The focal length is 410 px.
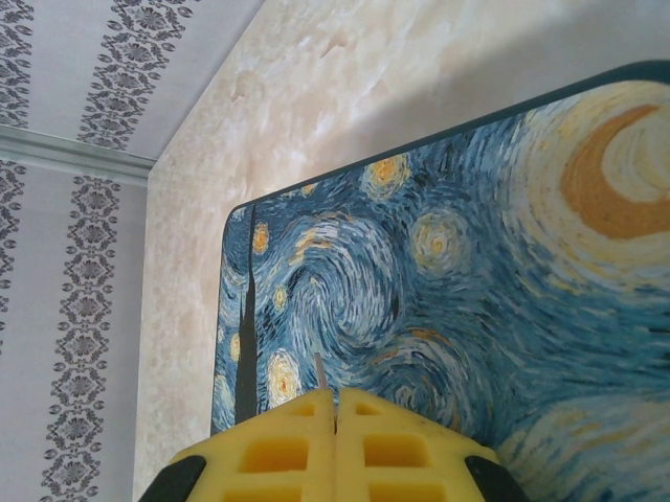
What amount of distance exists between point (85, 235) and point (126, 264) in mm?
76

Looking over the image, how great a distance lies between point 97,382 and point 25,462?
0.416 ft

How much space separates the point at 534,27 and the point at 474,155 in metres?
0.106

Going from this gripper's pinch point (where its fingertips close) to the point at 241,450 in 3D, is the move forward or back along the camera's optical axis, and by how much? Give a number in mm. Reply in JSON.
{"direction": "back", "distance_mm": 26}

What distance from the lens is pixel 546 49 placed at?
152 mm

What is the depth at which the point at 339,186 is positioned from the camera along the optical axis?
12.4cm

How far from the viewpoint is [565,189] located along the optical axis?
72 millimetres

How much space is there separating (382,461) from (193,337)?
1.293 ft

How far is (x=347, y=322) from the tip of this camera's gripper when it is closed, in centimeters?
2.7

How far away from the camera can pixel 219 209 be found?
405 millimetres

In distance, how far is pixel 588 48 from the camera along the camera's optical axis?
140 mm

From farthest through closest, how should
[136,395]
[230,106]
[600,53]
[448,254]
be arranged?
[136,395], [230,106], [600,53], [448,254]

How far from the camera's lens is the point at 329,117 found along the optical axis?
0.869 feet

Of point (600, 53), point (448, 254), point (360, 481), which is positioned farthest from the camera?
point (600, 53)

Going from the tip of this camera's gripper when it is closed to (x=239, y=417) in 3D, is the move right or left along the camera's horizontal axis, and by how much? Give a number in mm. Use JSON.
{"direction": "left", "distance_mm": 37}

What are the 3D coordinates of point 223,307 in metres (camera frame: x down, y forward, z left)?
(0.022, 0.174, 0.047)

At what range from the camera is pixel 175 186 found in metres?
0.544

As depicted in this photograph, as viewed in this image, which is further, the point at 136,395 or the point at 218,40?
the point at 136,395

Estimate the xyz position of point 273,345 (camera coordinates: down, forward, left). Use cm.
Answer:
(3.1, 14.0, 2.1)

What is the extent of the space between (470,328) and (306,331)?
0.058 m

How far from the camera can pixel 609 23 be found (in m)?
0.136

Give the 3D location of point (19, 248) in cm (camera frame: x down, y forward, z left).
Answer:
(-1.1, 60.5, 46.9)

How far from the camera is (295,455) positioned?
7.2cm

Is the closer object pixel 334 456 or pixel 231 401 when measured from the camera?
pixel 334 456

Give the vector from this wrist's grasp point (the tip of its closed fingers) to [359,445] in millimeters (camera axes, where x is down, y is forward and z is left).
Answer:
(-4, -25, -3)

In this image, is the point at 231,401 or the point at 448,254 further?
the point at 231,401

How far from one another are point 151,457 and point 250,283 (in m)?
0.475
